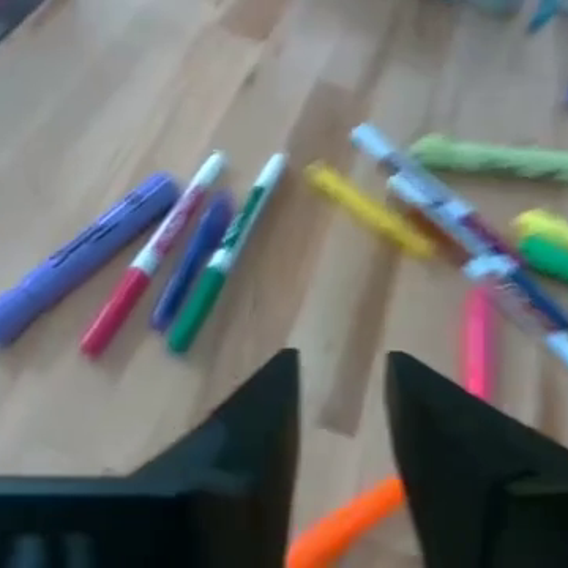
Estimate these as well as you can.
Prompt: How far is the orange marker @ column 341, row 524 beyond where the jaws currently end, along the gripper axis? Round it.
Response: around 0.07 m

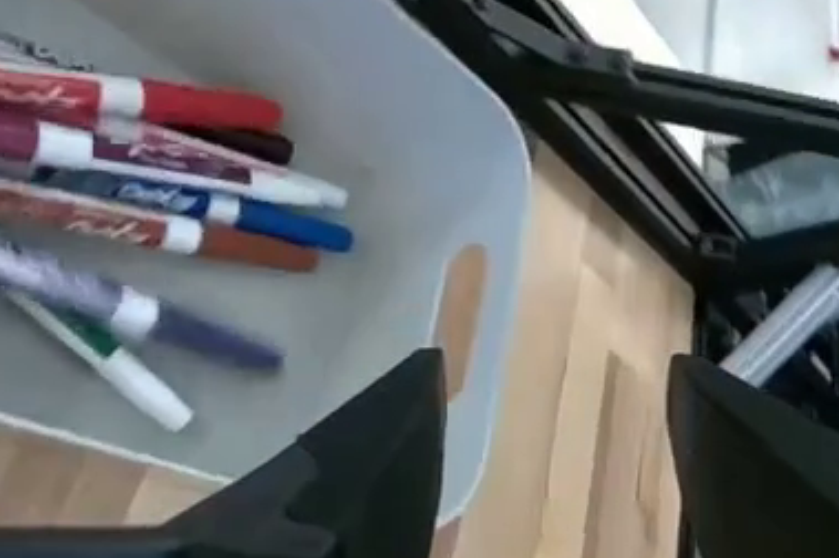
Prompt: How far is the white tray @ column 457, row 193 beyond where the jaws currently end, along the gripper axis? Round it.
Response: around 0.16 m

